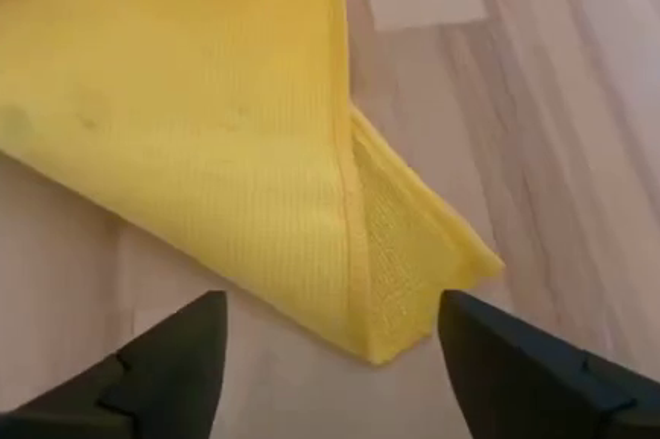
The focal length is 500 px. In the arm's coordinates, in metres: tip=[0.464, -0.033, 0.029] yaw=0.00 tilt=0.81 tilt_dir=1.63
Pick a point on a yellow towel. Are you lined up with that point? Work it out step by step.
Yellow towel: pixel (143, 69)
Going straight down, the gripper lands at: (345, 337)
Gap right in the image ≈ -0.062 m
Gap up in the image ≈ 0.083 m
Image right, in the arm's axes = (cos(yaw), sin(yaw)) = (cos(0.00), sin(0.00)) = (1.000, 0.000)
Image up, in the arm's axes = (-sin(yaw), cos(yaw)) = (0.000, 1.000)
Move = gap right × image right + gap up × image up = -0.062 × (1.000, 0.000) + 0.083 × (0.000, 1.000) = (-0.062, 0.083) m
Target = tip + move = (0.464, -0.033) + (-0.062, 0.083) = (0.402, 0.050) m
Length of the move = √((-0.062)² + 0.083²) = 0.104 m
Lined up (within 0.02 m)? 0.104 ≥ 0.02, so no
